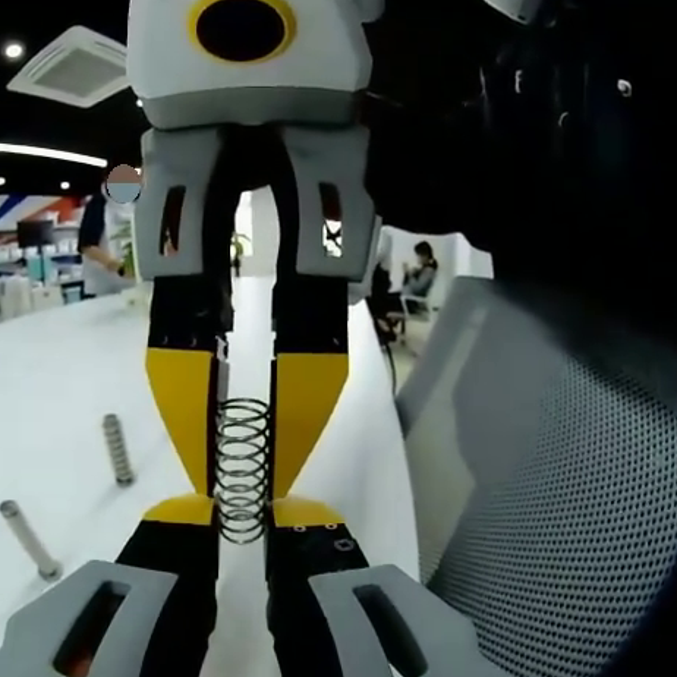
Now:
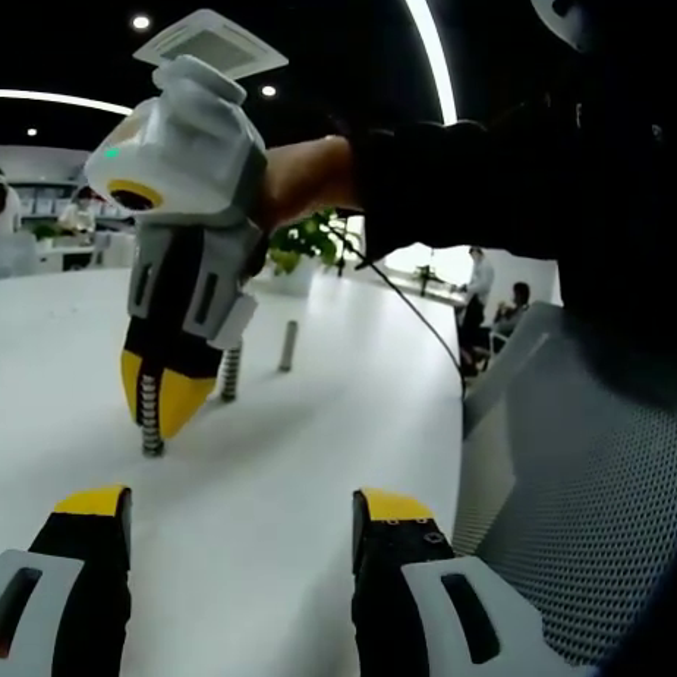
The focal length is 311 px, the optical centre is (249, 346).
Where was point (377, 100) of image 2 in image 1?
hidden
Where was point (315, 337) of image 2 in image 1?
hidden
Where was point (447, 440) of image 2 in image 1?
[389, 461]
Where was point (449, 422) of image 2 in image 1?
[385, 436]
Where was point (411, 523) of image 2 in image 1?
on the gripper
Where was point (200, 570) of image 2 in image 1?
out of view
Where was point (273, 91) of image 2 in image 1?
hidden
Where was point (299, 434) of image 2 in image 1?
hidden
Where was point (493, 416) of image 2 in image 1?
[434, 415]
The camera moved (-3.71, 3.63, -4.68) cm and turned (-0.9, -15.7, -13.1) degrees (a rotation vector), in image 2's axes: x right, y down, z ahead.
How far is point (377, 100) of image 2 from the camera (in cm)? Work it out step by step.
Match in image 1: hidden, so can't triangulate
Depth by eye ≈ 240.4 cm
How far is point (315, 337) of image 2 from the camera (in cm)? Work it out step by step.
Match in image 1: hidden, so can't triangulate
Depth by eye ≈ 51.6 cm
